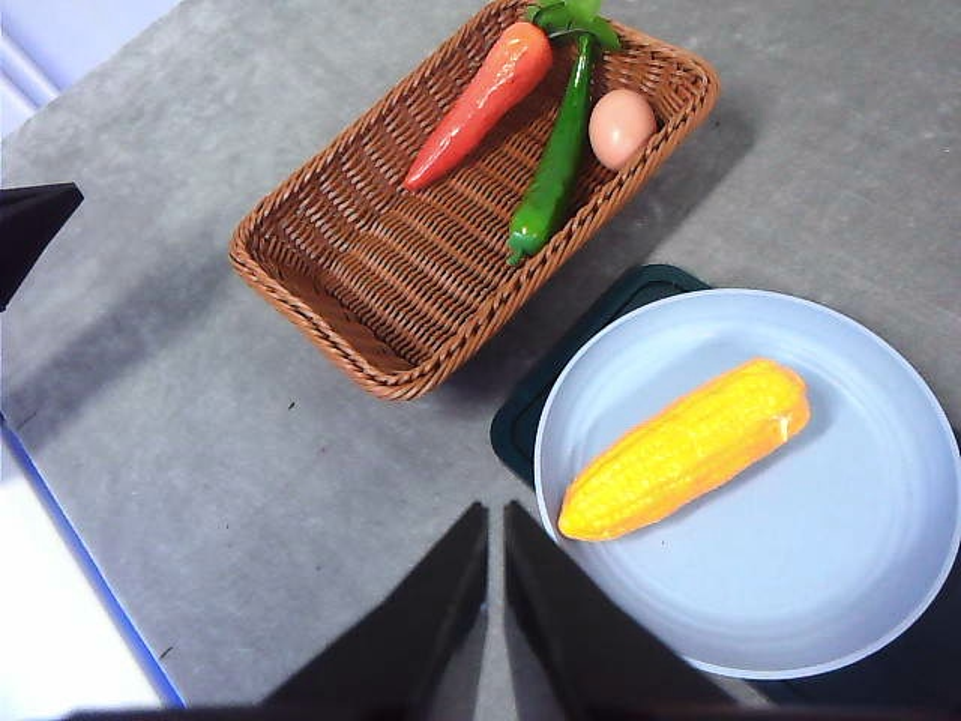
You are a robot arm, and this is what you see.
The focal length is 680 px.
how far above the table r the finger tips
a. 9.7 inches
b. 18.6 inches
a
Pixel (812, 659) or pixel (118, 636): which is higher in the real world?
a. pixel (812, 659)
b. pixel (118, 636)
a
